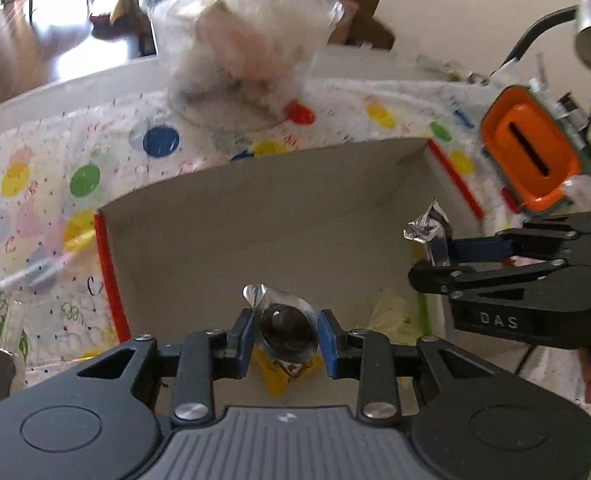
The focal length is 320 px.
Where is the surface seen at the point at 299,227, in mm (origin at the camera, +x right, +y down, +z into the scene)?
(4, -11, 308)

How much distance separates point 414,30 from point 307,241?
93.8 centimetres

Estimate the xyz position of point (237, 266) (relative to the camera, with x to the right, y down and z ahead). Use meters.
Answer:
(-0.051, 0.023, 0.282)

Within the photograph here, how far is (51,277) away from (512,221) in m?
0.572

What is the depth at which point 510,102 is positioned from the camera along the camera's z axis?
0.375 meters

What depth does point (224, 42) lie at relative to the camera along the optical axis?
246mm

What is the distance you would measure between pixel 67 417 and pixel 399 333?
8.95 inches

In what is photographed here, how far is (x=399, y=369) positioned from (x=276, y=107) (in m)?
0.337

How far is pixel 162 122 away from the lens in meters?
0.345

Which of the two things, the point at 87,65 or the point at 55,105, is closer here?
the point at 55,105

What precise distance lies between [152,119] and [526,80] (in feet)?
2.119

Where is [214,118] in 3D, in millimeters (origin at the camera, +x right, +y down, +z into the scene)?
(-97, -147, 360)

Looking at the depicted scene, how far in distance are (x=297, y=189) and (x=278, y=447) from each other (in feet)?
0.720

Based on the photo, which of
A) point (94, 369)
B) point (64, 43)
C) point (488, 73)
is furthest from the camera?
point (64, 43)

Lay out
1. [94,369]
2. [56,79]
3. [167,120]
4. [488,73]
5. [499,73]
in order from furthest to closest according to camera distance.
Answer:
1. [56,79]
2. [488,73]
3. [499,73]
4. [167,120]
5. [94,369]

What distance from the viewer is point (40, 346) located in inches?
8.06

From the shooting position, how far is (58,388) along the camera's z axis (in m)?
0.055

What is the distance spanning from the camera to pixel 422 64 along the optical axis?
565mm

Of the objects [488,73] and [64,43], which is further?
[64,43]

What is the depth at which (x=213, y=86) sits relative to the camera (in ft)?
1.112

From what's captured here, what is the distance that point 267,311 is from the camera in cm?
14.0

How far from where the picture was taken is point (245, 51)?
0.263 metres
